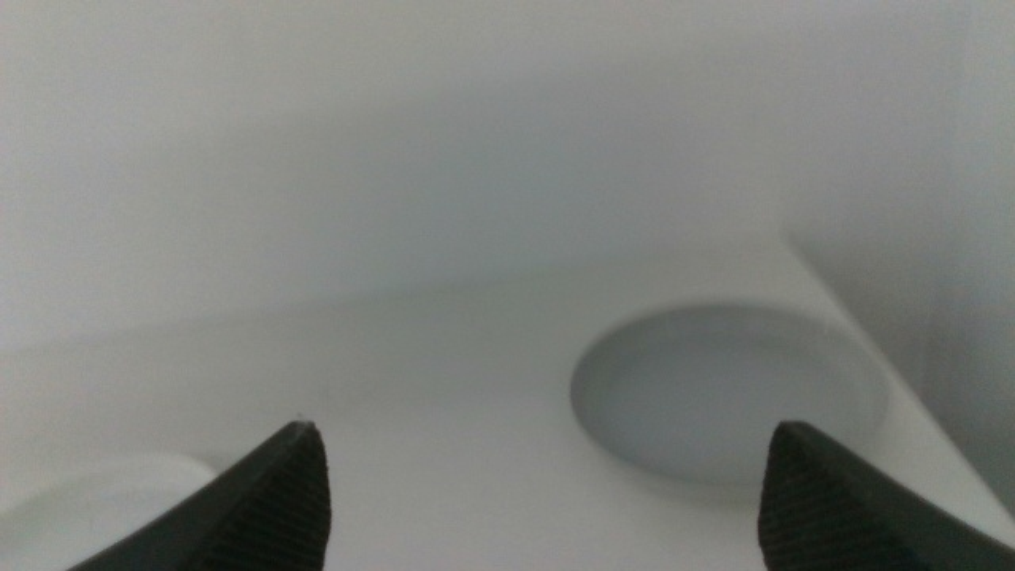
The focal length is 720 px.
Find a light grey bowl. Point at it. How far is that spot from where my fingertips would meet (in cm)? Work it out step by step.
Where the fingertips would meet: at (547, 475), depth ≈ 11.9 cm
Light grey bowl: at (722, 389), depth ≈ 44.0 cm
Ahead = object depth - fingertip depth = 44.0 - 11.9 = 32.1 cm
Right of the fingertips ≈ 12.5 cm
Down from the fingertips ≈ 3.3 cm
Distance = √(ahead² + right² + down²) = √(32.1² + 12.5² + 3.3²) = 34.6 cm
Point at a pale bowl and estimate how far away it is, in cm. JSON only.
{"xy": [95, 486], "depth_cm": 45.9}
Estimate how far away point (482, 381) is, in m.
0.50
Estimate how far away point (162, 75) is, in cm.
55.5
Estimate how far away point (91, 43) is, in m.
0.54
